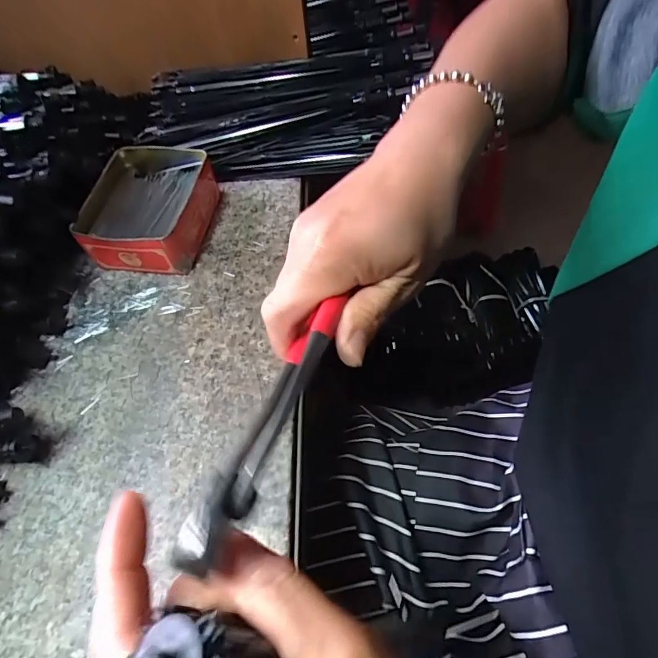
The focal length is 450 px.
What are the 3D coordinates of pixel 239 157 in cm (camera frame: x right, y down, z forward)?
(-9.3, -18.0, 46.5)

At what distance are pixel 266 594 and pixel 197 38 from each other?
61.8 cm

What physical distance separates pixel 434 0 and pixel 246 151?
0.513 meters

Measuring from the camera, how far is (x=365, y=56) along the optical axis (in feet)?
1.497

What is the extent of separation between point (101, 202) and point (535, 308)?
100.0 cm

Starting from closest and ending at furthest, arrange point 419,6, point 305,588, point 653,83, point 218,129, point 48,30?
point 305,588 < point 653,83 < point 218,129 < point 48,30 < point 419,6

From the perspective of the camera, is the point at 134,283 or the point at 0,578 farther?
the point at 134,283

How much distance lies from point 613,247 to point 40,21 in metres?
0.654

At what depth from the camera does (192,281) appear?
0.408 metres

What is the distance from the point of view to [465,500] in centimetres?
40.4

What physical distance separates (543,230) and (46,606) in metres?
1.218

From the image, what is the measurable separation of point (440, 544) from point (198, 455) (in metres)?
0.237

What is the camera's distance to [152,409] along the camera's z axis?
13.56 inches

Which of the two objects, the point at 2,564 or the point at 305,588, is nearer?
the point at 305,588

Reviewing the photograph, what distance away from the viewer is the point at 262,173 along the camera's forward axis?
0.466 metres

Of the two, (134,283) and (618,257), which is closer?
(618,257)

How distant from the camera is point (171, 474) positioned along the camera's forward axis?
12.46 inches

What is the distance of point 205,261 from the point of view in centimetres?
41.8

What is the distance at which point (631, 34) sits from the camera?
23.9cm

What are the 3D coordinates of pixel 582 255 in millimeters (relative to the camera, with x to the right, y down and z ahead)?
(150, -43, 264)

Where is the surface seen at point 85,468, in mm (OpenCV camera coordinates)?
(-177, 102, 324)

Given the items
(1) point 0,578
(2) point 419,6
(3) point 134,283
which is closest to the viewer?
(1) point 0,578

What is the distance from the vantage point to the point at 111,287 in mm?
412
